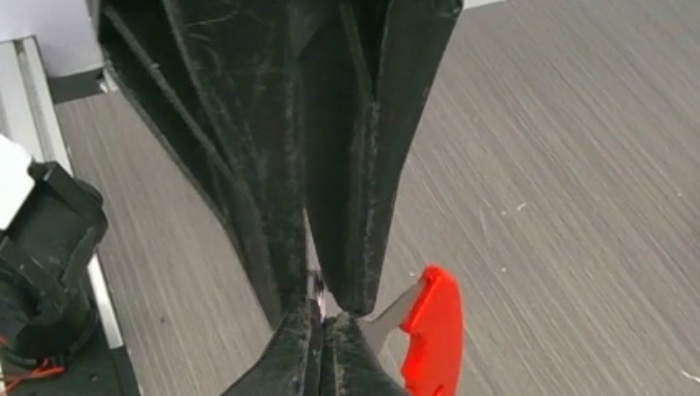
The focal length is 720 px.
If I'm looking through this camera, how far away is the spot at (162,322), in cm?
Around 50.6 centimetres.

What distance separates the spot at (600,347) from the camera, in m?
0.525 metres, roughly.

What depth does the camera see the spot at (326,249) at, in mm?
The spot at (326,249) sits about 154 millimetres away.

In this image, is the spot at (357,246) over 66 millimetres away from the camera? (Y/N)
Y

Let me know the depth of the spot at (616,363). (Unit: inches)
It's about 20.3 inches away.

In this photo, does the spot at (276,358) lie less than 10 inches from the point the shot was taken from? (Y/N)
Y

